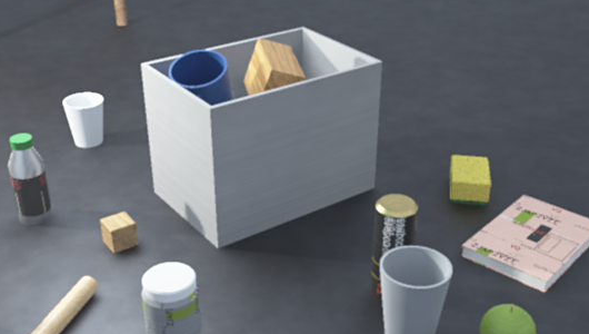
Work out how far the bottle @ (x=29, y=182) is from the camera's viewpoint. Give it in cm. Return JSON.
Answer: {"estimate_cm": 112.3}
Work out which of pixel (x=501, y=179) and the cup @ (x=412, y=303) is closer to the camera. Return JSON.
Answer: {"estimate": "cup @ (x=412, y=303)"}
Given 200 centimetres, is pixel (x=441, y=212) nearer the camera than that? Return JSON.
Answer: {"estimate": true}
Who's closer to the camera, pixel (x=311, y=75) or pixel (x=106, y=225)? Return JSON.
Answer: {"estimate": "pixel (x=106, y=225)"}
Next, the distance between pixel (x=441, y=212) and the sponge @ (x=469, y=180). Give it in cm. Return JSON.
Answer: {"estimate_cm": 6.6}
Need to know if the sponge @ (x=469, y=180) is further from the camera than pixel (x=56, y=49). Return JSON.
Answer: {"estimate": false}
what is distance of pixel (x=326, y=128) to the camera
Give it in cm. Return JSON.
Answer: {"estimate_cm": 113.8}
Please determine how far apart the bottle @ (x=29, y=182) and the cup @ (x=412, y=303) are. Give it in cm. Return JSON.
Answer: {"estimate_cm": 60.0}
